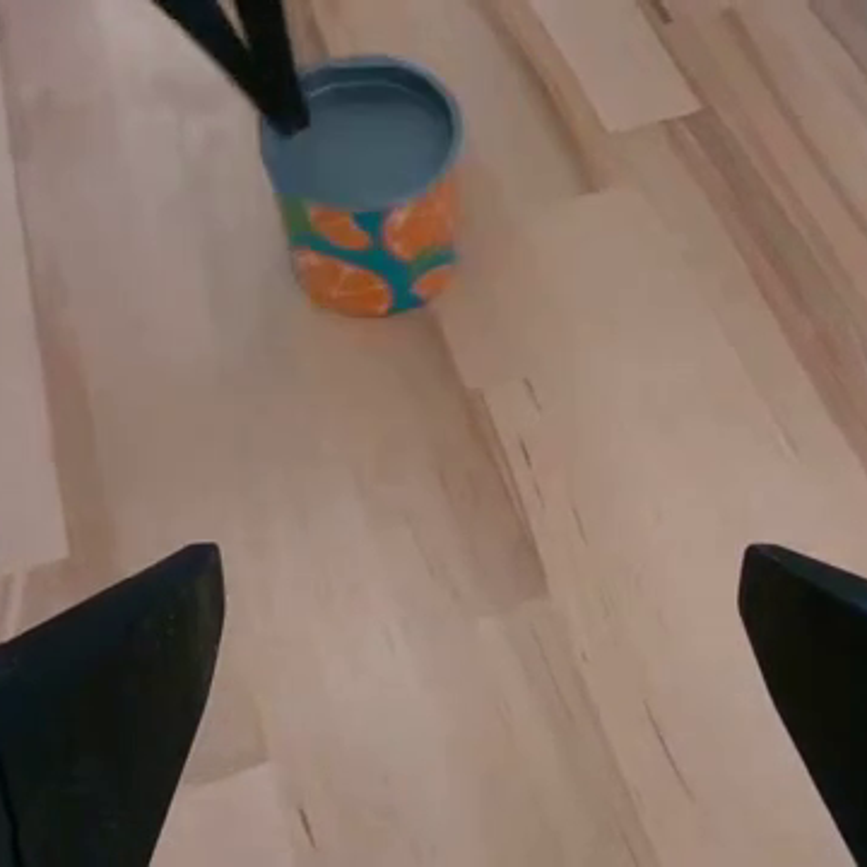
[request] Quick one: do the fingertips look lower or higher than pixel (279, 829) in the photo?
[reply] Higher.
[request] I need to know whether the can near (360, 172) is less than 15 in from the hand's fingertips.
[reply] Yep.
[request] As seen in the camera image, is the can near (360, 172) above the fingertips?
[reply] Yep.
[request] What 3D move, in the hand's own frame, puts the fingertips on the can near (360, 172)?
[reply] Left 1.2 in; up 1.9 in; forward 6.2 in.
